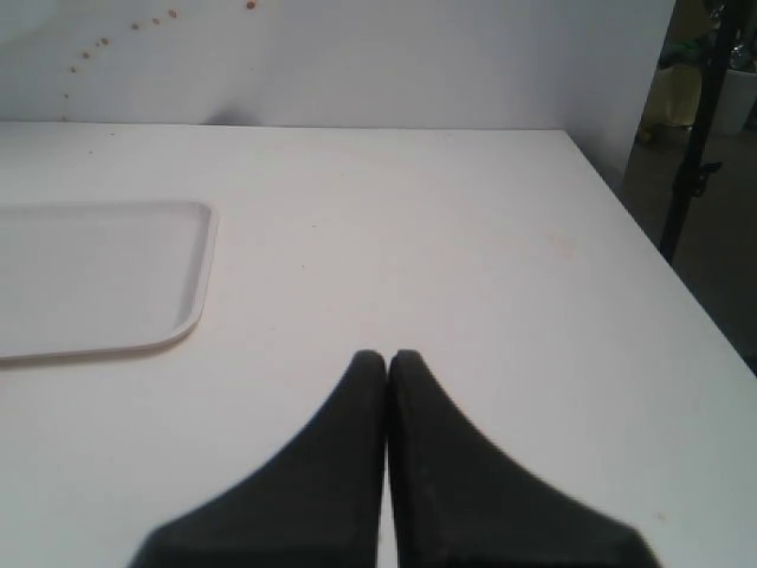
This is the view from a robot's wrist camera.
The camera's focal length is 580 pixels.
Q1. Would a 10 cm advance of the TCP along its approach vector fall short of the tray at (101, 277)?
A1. yep

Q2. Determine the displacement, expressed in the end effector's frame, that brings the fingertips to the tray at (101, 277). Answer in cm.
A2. left: 21.1 cm / down: 9.7 cm / forward: 32.2 cm

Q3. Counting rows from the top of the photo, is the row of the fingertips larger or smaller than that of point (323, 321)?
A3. larger

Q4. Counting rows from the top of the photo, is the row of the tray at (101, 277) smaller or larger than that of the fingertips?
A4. smaller

